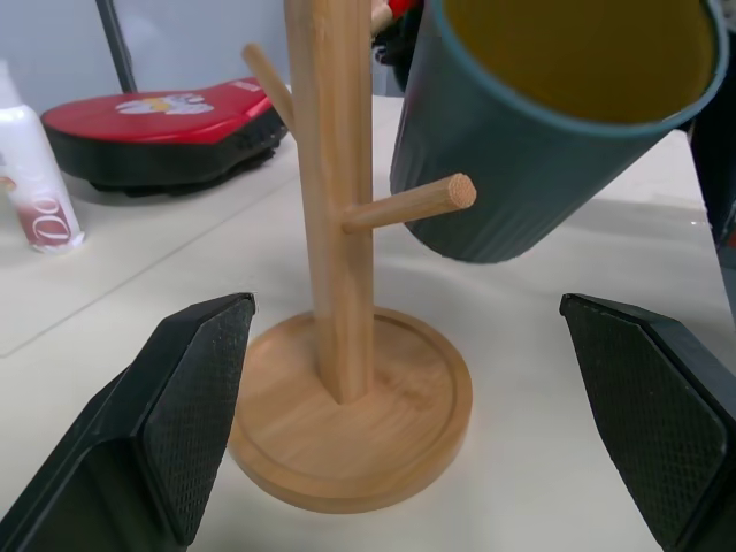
Checking: how far is the spot at (x=228, y=208) from the wooden mug tree seen at (x=335, y=196)?

approximately 29 centimeters

For this image, determine the depth of the wooden mug tree seen at (x=335, y=196).

approximately 16 centimeters

Which one is deeper in the image, the spot at (x=217, y=108) or the spot at (x=299, y=67)?

the spot at (x=217, y=108)

Do you think the spot at (x=185, y=513) or the spot at (x=464, y=385) is closer to the camera?

the spot at (x=185, y=513)

Measured from the camera, is the spot at (x=664, y=432) farther than the spot at (x=353, y=439)?

no

For this image, determine the depth of the spot at (x=228, y=208).

approximately 43 centimeters

Judging from the image, how far is the spot at (x=353, y=439) from the spot at (x=664, y=432)?

approximately 16 centimeters

